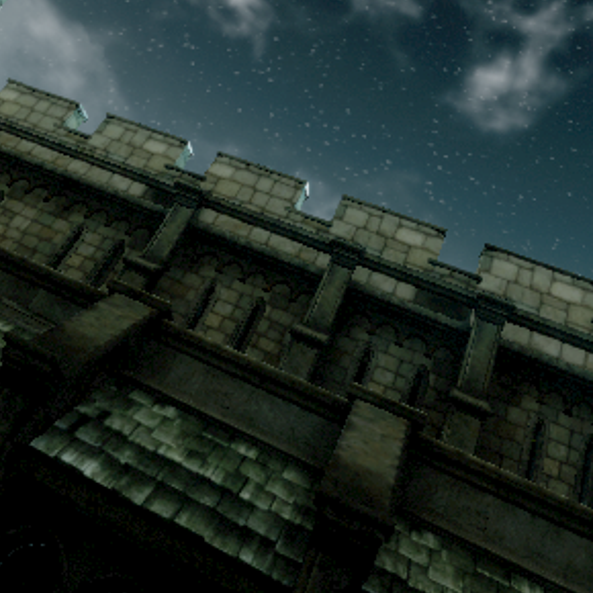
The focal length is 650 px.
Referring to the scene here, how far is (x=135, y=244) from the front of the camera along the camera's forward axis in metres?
13.5

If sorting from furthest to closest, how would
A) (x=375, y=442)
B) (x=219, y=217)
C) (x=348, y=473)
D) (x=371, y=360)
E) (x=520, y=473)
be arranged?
(x=219, y=217), (x=371, y=360), (x=520, y=473), (x=375, y=442), (x=348, y=473)

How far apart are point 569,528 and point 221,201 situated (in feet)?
27.5

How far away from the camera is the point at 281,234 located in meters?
13.4

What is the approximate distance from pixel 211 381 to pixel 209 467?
1.40 m

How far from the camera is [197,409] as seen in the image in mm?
8439

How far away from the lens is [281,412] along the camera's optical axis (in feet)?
28.6

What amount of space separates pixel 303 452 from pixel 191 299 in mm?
5322

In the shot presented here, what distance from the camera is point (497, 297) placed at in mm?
12709

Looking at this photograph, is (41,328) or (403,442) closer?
(403,442)

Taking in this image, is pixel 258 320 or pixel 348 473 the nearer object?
pixel 348 473

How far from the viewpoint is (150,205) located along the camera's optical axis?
44.8 ft

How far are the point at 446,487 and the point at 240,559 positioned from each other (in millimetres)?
2843

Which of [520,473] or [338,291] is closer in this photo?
[520,473]

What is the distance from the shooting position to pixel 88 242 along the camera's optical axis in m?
13.5

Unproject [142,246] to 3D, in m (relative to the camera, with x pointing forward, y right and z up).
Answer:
(13.48, -3.26, 1.09)

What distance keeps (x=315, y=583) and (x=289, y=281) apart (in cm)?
744

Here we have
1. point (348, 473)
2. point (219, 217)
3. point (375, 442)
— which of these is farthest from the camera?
point (219, 217)

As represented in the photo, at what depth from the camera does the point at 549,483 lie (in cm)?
1178

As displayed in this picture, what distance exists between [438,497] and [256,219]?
6890 mm

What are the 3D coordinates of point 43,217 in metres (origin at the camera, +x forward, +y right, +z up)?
(13.70, -5.51, 1.72)

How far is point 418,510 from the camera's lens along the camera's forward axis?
823 centimetres

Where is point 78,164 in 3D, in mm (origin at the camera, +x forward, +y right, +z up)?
(14143, -4961, 2989)
